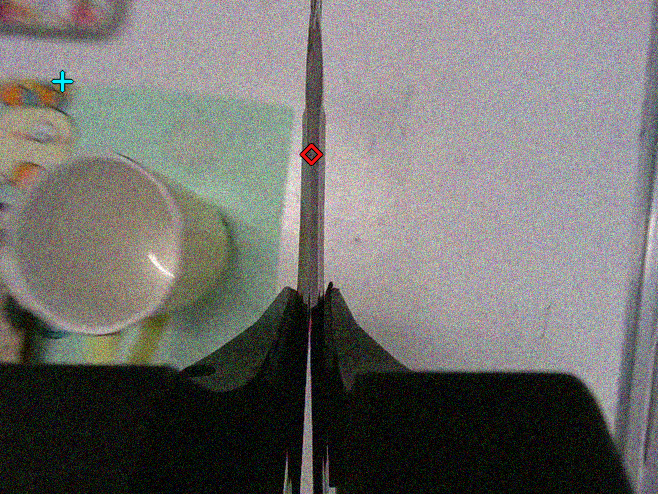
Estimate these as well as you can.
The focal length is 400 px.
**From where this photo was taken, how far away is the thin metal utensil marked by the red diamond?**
Around 30.3 cm

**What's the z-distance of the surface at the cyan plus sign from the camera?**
Around 31.1 cm

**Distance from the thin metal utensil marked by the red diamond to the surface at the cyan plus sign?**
Around 20.4 cm

